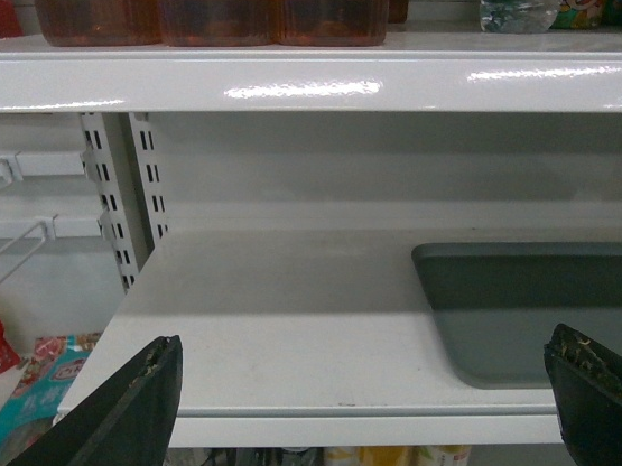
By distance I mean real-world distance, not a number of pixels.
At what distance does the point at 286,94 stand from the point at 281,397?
272 mm

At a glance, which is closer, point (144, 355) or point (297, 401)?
point (144, 355)

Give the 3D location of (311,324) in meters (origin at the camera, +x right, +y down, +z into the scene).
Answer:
(0.000, 0.101, 0.500)

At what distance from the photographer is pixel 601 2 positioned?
43.1 cm

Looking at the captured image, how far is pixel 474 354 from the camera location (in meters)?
0.444

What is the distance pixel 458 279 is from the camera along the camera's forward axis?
0.568 m

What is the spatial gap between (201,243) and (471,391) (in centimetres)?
41.7

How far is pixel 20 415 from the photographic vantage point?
638 mm

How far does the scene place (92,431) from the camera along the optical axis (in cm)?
7.0

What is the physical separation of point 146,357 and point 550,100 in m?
0.259

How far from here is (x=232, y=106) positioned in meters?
0.271

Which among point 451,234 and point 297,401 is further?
point 451,234

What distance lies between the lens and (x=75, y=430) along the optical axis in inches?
2.78

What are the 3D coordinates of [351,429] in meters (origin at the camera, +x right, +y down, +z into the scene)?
(0.035, 0.173, 0.393)

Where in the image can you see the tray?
[546,309]

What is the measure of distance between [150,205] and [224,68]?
1.457ft

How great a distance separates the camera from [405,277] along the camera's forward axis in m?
0.577

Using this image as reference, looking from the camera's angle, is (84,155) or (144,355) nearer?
(144,355)
